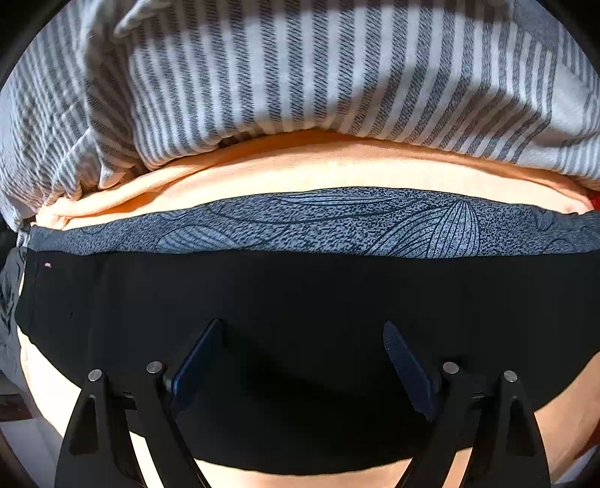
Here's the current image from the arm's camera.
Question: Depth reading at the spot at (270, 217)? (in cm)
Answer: 15.7 cm

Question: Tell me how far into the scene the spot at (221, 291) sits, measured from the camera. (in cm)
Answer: 14.6 cm

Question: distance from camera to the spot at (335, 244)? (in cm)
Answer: 14.5 cm

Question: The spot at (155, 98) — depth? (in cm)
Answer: 11.1 cm

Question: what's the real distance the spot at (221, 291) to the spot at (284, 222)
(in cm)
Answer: 6.2 cm

